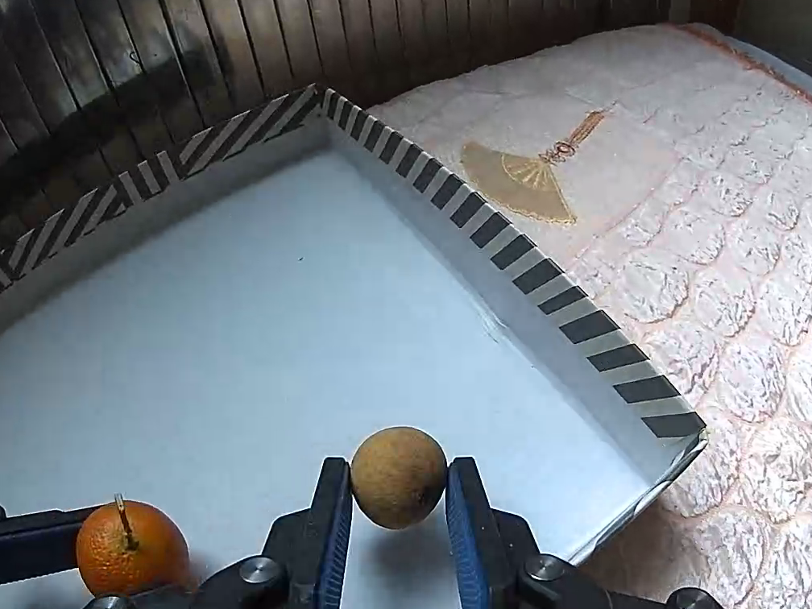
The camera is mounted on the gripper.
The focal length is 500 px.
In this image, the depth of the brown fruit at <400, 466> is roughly 11.5 cm.
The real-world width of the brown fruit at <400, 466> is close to 2.3 cm.
